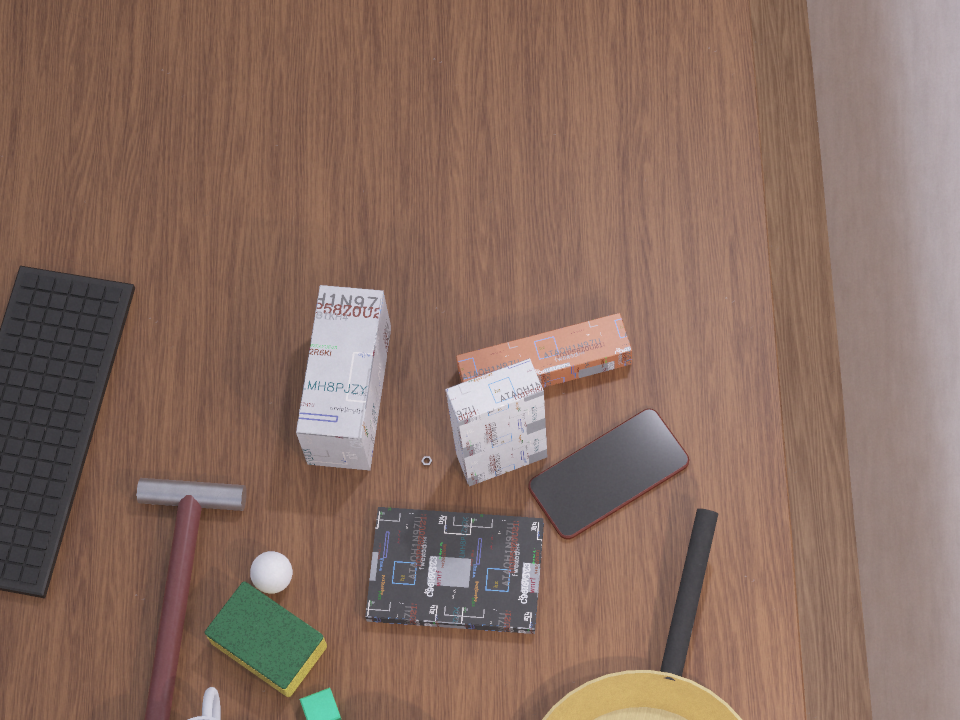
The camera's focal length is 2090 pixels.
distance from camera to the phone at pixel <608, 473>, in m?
Close to 2.17 meters.

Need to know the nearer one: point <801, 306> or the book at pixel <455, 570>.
The book at pixel <455, 570>, it seems.

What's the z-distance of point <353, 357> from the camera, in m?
Estimated at 2.14 meters.

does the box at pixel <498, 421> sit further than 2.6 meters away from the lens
No.

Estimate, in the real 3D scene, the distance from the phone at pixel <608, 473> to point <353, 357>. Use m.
Best guess: 0.29 meters.

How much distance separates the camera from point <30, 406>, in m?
Maybe 2.22 meters.

